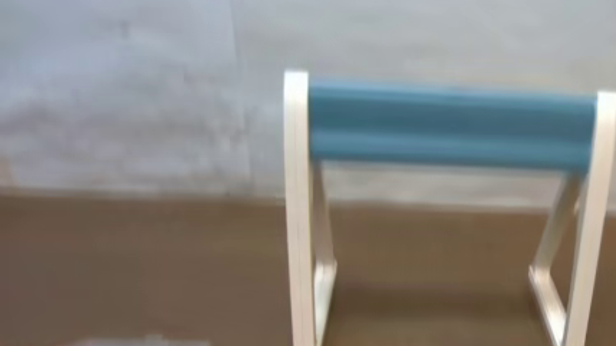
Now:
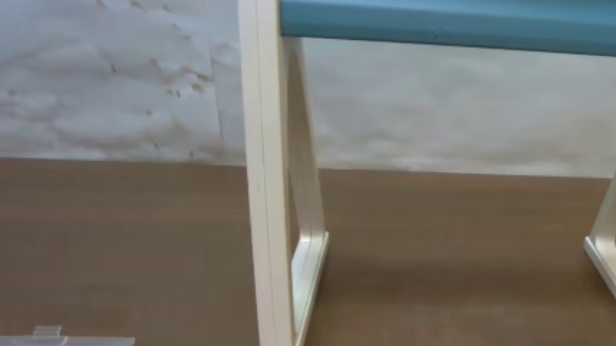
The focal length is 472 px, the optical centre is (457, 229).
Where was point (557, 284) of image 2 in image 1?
[504, 305]
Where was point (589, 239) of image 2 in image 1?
[531, 267]
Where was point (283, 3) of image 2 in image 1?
[312, 140]
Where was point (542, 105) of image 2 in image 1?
hidden
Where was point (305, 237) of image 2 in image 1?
[320, 268]
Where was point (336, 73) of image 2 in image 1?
hidden
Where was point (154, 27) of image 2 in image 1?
[202, 96]
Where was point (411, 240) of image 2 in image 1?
[399, 267]
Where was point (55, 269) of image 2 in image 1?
[143, 290]
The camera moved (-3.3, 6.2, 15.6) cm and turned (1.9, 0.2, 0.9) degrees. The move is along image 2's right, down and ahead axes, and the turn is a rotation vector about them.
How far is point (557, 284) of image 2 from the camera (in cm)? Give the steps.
In image 1: (504, 305)
Lens distortion: small
Corrected for the turn = (504, 305) rotated by (-1.9, -0.2, -0.9) degrees = (504, 320)
Disparity in x = 504 - 557 = -53 px
Pixels from centre = 504 - 457 = 47 px
Depth = (focal length · move right - pixels from centre · move ahead) / disparity = (472 · (-3.3) - 47 · 15.6) / (-53) = (-1557.6 - 733.2) / (-53) = -2290.8 / (-53) = 43.2 cm
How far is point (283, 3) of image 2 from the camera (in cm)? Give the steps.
In image 1: (312, 140)
Lens distortion: small
Corrected for the turn = (312, 140) rotated by (-1.9, -0.2, -0.9) degrees = (310, 158)
Disparity in y = 158 - 3 = 155 px
Pixels from centre = 158 - 229 = -71 px
Depth = (focal length · move down - pixels from centre · move ahead) / disparity = (472 · 6.2 - (-71) · 15.6) / 155 = (2926.4 - (-1107.6)) / 155 = 4034 / 155 = 26.0 cm
